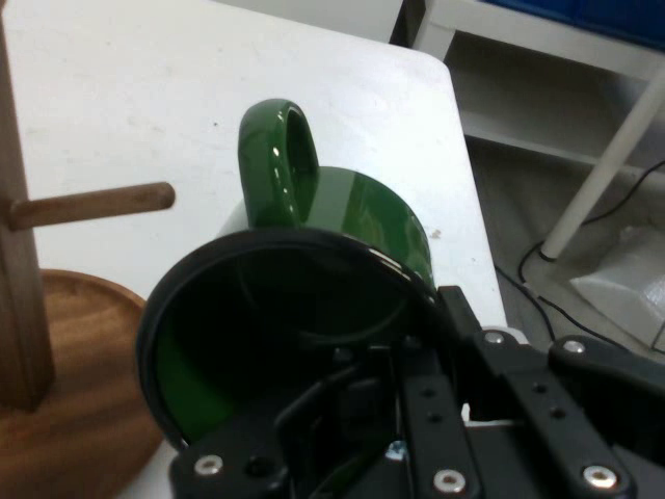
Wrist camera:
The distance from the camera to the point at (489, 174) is 157.8 centimeters.
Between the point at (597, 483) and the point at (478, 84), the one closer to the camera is the point at (597, 483).
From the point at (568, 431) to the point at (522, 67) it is 148.2 centimeters.
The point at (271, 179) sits 15.6 centimeters from the camera.
